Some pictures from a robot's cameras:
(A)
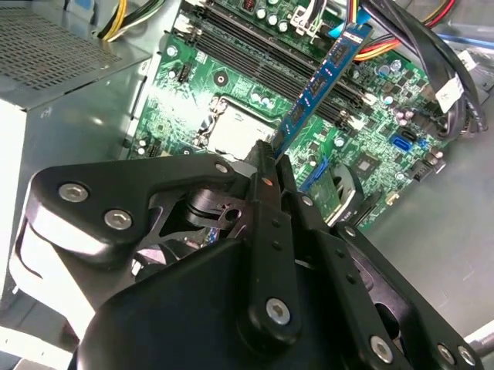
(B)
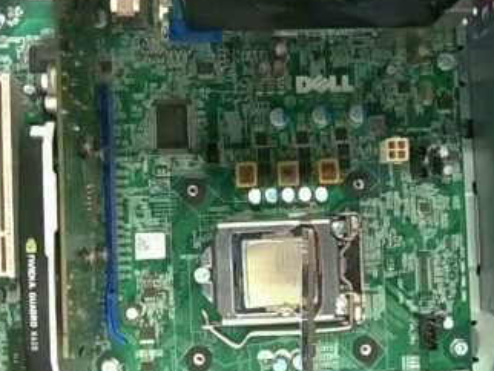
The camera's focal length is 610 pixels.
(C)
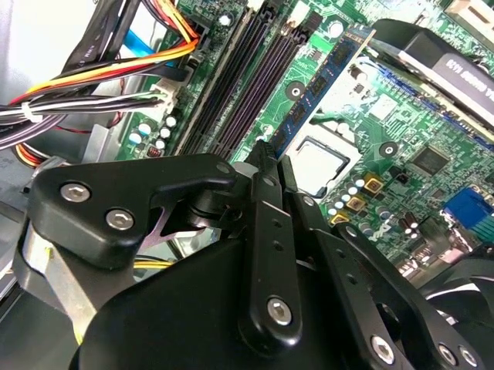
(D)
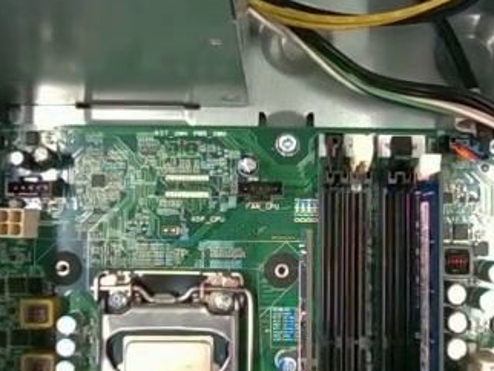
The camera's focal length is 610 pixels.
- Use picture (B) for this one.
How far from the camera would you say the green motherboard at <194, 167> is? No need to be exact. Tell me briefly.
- 11 in or so.
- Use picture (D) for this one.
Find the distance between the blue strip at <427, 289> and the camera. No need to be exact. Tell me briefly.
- Estimated at 7 in.
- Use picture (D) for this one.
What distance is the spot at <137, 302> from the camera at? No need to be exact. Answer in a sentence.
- The camera is 8 in from the spot at <137, 302>.
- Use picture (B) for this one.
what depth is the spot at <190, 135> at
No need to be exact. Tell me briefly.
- About 11 in from the camera.
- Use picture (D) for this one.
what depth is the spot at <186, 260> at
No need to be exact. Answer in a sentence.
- It's roughly 8 in from the lens.
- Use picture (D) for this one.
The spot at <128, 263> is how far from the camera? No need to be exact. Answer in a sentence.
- The spot at <128, 263> sits about 8 in away.
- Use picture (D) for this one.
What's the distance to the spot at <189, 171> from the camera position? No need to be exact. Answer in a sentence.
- Its depth is about 8 in.
